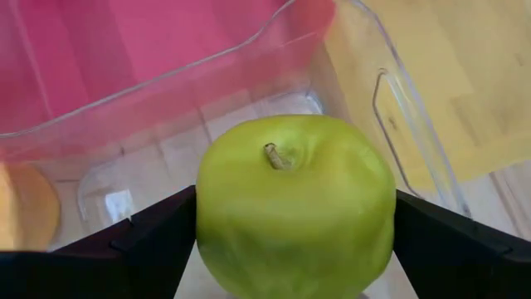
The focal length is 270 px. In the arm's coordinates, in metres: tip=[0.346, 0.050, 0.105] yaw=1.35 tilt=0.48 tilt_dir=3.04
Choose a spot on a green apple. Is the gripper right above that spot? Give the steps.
Green apple: pixel (295, 218)
Where the gripper would land: (291, 195)
Gap right in the picture ≈ 0.000 m
Gap up in the picture ≈ -0.004 m
Picture right, in the arm's axes = (cos(yaw), sin(yaw)) = (cos(1.35), sin(1.35)) = (0.219, 0.976)
Picture up, in the arm's axes = (-sin(yaw), cos(yaw)) = (-0.976, 0.219)
Move = gap right * picture right + gap up * picture up = 0.000 * (0.219, 0.976) + (-0.004) * (-0.976, 0.219) = (0.004, -0.001) m
Target = tip + move = (0.346, 0.050) + (0.004, -0.001) = (0.350, 0.049) m
Distance to move = sqrt(0.004^2 + (-0.001)^2) = 0.004 m
Lined up (within 0.02 m)? 0.004 < 0.02, so yes
